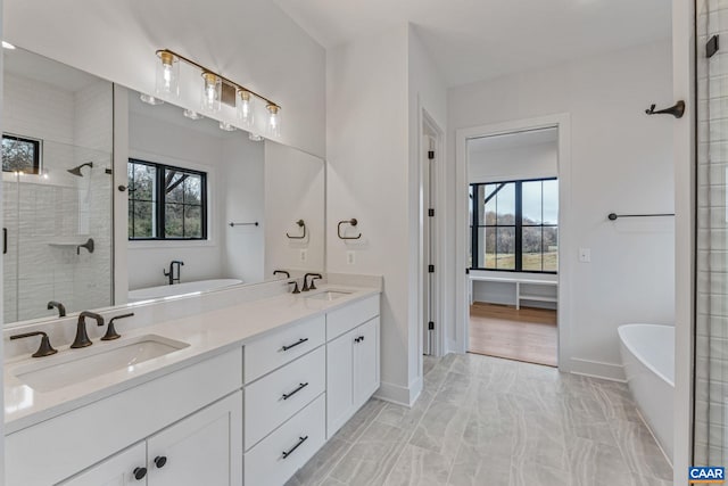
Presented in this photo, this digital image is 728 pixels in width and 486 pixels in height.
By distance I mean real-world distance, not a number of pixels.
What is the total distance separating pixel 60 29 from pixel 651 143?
3.86 metres

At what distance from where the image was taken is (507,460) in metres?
1.84

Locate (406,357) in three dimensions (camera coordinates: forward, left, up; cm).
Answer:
(243, -31, -85)

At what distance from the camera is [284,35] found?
7.76ft

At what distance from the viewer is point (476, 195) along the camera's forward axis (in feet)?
19.8

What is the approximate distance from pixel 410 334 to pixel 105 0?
8.14ft

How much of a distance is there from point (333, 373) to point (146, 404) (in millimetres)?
1079

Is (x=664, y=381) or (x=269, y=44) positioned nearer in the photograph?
(x=664, y=381)

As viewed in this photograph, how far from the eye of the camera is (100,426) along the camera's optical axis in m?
0.93

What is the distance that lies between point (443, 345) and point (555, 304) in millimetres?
3011

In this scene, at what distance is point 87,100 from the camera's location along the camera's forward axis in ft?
4.53

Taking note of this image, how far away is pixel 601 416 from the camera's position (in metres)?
2.26

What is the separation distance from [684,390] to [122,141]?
2329mm

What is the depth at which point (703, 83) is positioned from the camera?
94cm

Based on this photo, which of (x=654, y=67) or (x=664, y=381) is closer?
(x=664, y=381)

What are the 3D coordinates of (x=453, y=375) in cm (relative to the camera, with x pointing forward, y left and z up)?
(294, -79, -117)

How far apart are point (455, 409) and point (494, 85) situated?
2993 millimetres

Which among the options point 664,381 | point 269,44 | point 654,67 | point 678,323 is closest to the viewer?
point 678,323

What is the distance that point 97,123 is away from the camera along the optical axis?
143cm

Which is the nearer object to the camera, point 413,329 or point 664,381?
point 664,381

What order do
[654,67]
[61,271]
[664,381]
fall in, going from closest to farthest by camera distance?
[61,271] → [664,381] → [654,67]

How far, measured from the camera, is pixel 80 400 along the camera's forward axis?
89 cm

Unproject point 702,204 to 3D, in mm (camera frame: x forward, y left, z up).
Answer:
(946, -968, 111)
